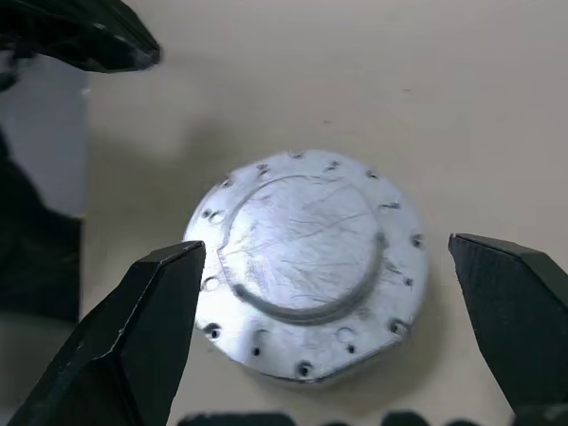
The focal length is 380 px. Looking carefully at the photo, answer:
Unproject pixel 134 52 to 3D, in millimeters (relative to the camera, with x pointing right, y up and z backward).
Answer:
(-55, 59, -135)

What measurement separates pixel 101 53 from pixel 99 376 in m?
0.121

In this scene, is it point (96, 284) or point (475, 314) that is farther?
point (96, 284)

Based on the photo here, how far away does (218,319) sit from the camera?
0.444ft

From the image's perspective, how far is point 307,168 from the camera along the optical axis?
0.156 m

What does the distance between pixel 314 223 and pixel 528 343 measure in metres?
0.084

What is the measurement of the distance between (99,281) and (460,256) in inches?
6.56

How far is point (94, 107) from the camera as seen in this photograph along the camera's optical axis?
253 mm

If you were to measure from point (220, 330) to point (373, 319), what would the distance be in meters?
0.054

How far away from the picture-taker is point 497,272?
0.080 meters

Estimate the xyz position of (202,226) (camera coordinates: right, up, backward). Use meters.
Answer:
(-0.033, -0.005, -0.152)

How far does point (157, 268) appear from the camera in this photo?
2.95 inches

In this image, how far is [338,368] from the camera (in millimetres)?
124

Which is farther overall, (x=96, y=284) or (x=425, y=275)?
(x=96, y=284)

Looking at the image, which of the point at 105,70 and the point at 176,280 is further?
the point at 105,70

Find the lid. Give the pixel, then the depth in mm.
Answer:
[308,257], 137 mm

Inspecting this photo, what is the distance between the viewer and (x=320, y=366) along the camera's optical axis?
0.408ft

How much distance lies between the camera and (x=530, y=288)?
70 mm
